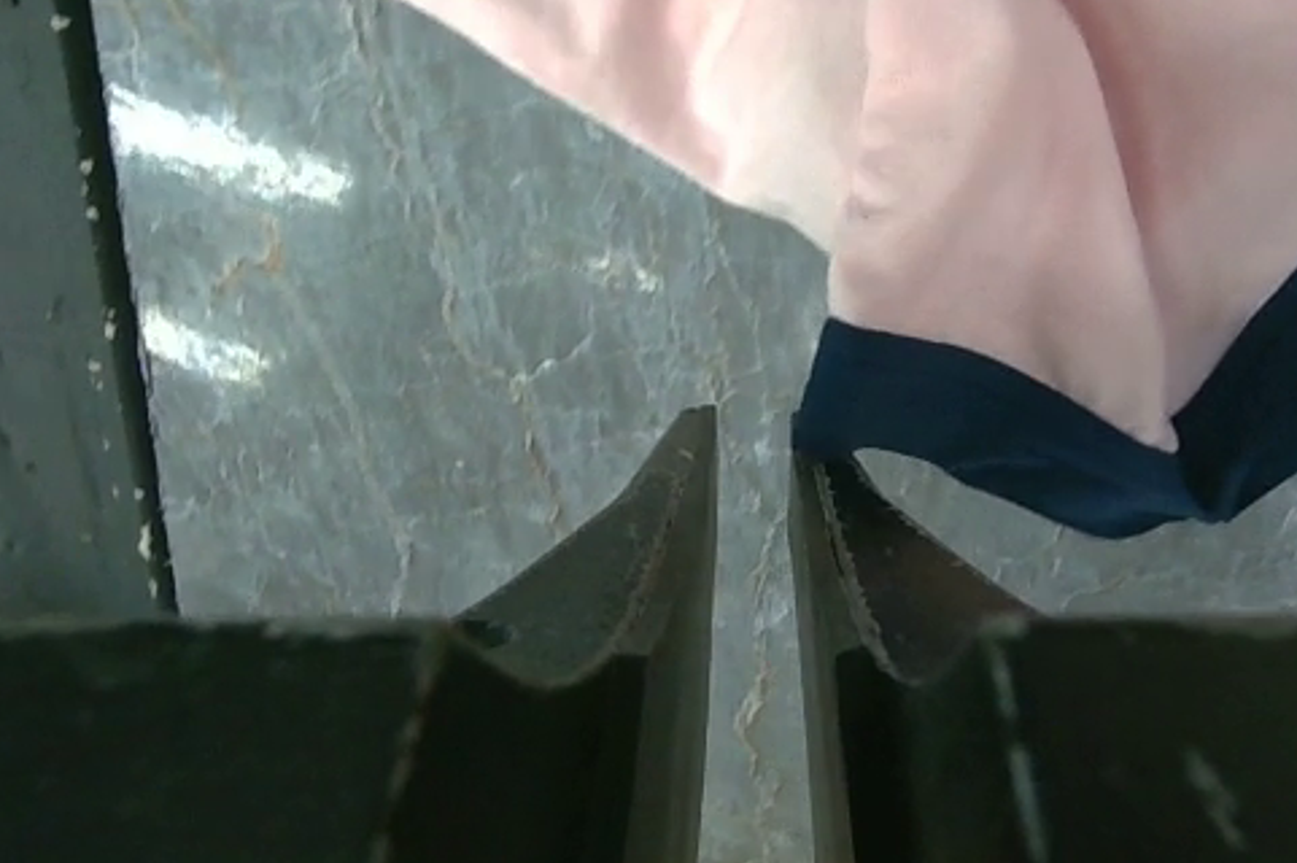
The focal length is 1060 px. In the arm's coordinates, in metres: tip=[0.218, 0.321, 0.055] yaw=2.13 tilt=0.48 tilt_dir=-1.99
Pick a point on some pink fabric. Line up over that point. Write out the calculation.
Pink fabric: at (1020, 25)
Spot straight below the gripper: (825, 301)
Offset right in the picture ≈ 0.031 m
Offset up in the picture ≈ 0.056 m
Picture right, in the arm's axes = (cos(yaw), sin(yaw)) = (cos(2.13), sin(2.13)) = (-0.531, 0.848)
Picture up, in the arm's axes = (-sin(yaw), cos(yaw)) = (-0.848, -0.531)
Move = offset right × picture right + offset up × picture up = 0.031 × (-0.531, 0.848) + 0.056 × (-0.848, -0.531) = (-0.064, -0.003) m
Goal = tip + move = (0.218, 0.321) + (-0.064, -0.003) = (0.154, 0.318) m
Length of the move = √((-0.064)² + (-0.003)²) = 0.064 m
Lined up already (within 0.02 m)? 0.064 ≥ 0.02, so no
